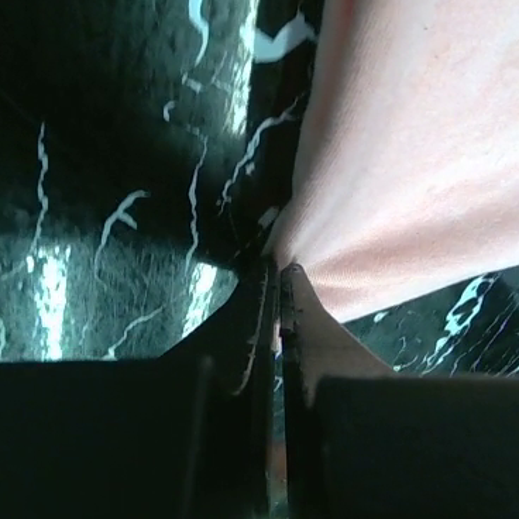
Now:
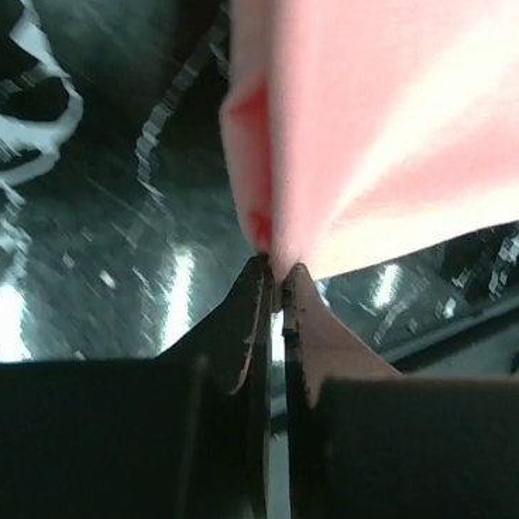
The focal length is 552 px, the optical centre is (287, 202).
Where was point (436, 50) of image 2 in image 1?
hidden
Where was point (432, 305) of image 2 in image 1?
hidden
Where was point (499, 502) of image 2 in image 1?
on the gripper
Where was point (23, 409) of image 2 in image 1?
on the gripper
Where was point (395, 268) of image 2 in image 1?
hidden
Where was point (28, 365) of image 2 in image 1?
on the gripper
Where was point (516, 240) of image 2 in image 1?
hidden
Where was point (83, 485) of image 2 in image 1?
on the gripper
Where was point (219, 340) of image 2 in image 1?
on the gripper
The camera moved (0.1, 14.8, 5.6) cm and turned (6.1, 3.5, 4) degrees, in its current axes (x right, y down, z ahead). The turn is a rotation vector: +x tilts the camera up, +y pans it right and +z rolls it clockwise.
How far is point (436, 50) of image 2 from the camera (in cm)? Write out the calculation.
Match in image 1: hidden, so can't triangulate
Depth by eye ≈ 17.4 cm
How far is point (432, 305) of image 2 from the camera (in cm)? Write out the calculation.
Match in image 1: hidden, so can't triangulate
Depth by eye ≈ 30.8 cm
